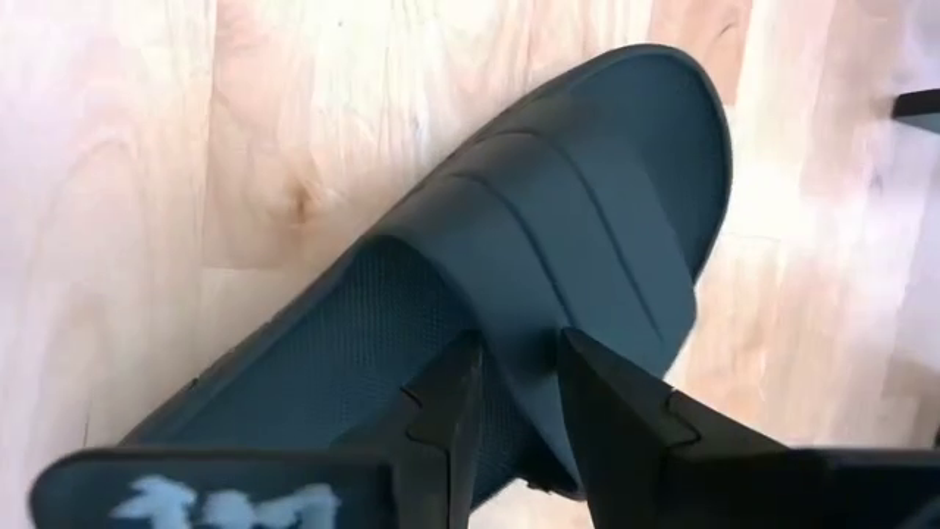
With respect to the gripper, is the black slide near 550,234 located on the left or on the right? Right.
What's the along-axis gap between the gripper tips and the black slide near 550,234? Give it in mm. 26 mm.
